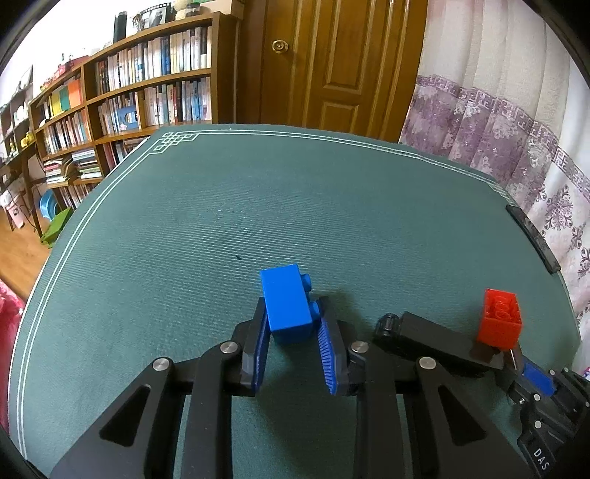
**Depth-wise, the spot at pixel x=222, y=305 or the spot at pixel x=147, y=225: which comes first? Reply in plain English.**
The spot at pixel x=222, y=305, I think.

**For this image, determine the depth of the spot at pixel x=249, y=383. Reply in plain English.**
Approximately 64 millimeters.

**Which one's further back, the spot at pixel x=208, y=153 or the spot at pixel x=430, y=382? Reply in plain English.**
The spot at pixel x=208, y=153.

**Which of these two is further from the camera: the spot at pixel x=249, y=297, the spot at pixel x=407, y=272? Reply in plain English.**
The spot at pixel x=407, y=272 lies farther out.

